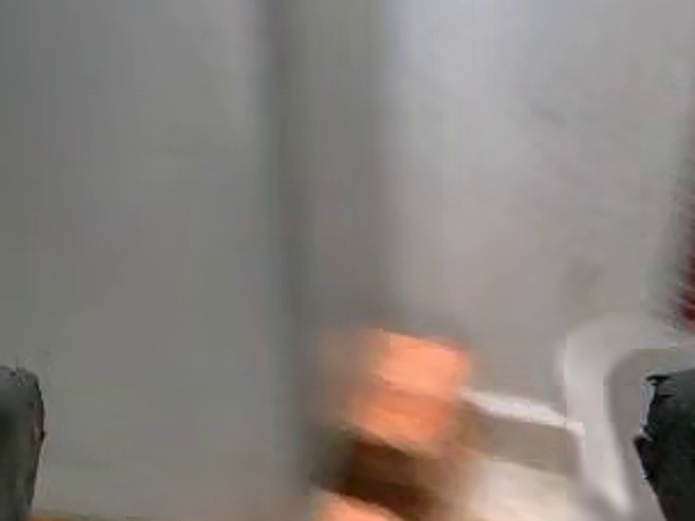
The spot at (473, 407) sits 116.6 centimetres from the camera.
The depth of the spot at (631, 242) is 101.0 centimetres.
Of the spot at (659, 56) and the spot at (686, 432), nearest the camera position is the spot at (686, 432).
